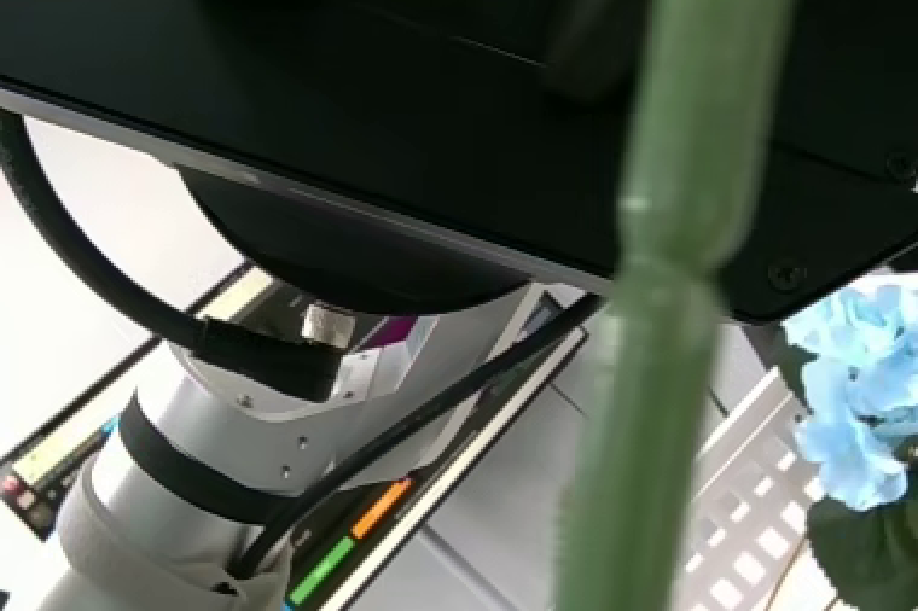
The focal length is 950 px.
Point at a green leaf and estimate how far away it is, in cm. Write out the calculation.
Location: (880, 566)
Edges: (829, 581), (910, 528)
Size in pixels = sqrt((910 - 829)**2 + (581 - 528)**2) = 97 px
Real size ~ 5.2 cm
Distance from the camera = focal length * real size / size in pixels = 950 * 5.2 / 97 = 50.9 cm
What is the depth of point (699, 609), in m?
0.68
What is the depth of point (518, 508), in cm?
216.1
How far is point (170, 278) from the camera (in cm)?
219.4
